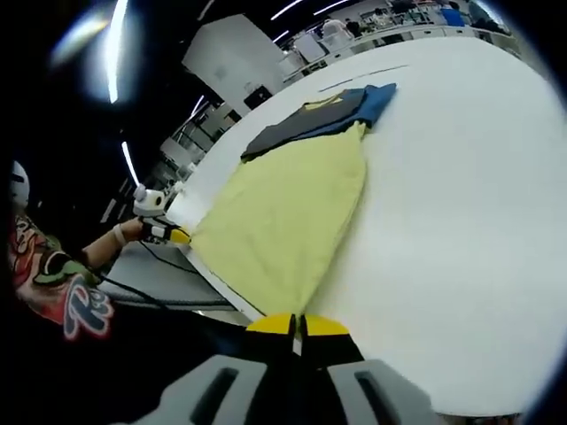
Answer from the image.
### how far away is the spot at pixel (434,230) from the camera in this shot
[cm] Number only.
9.7

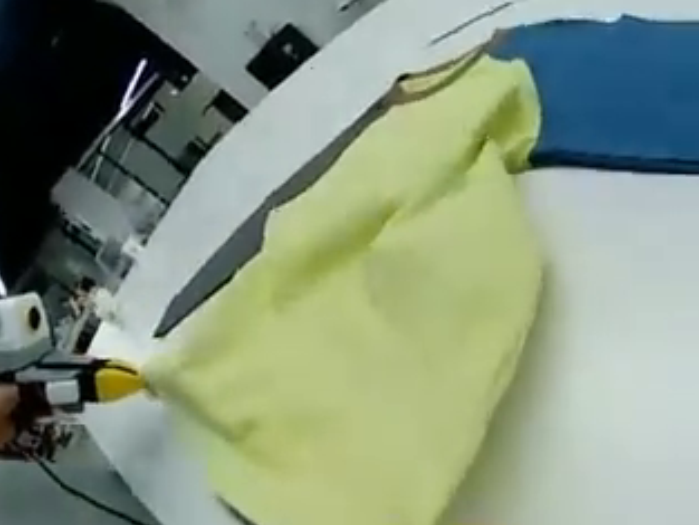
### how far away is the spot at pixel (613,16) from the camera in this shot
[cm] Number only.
26.6

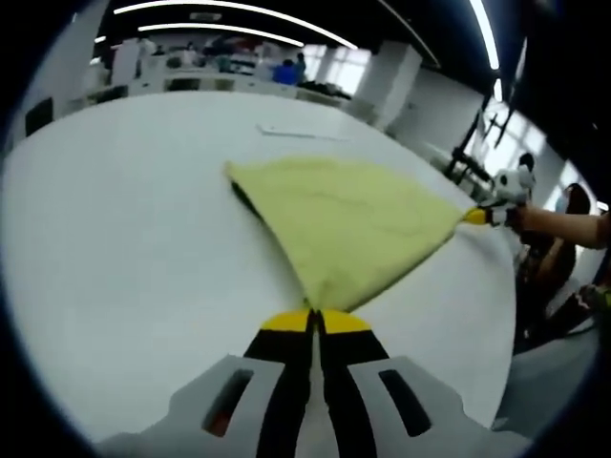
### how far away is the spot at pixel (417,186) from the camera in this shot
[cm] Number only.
39.6

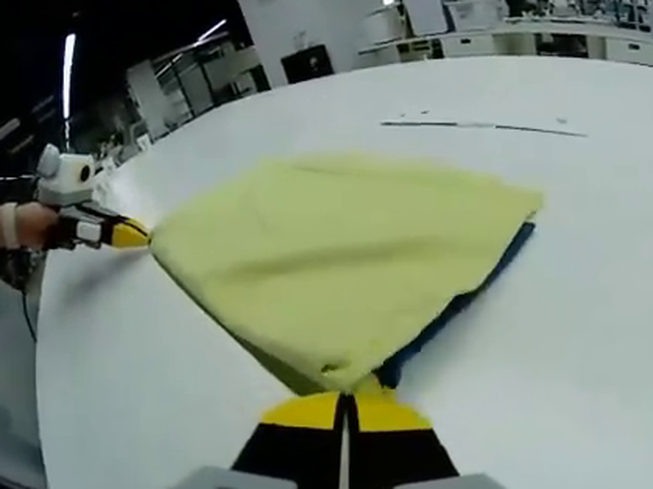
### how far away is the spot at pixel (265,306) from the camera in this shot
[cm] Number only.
20.4

